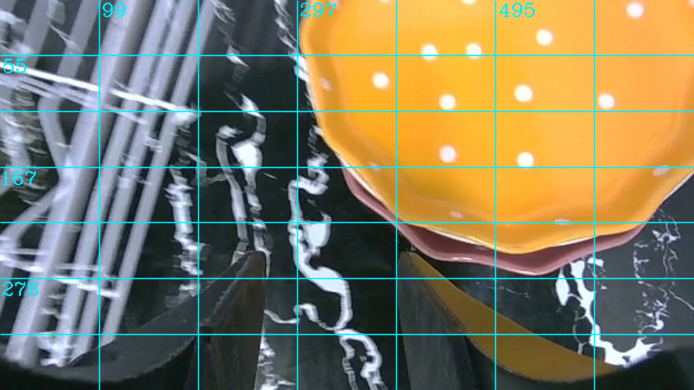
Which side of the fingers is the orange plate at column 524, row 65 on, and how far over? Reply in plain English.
Looks like 9.3 cm to the right.

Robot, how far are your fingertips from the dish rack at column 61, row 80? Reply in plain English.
The fingertips are 26.3 cm from the dish rack at column 61, row 80.

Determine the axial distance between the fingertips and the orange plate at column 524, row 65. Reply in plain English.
I'd say 12.2 cm.

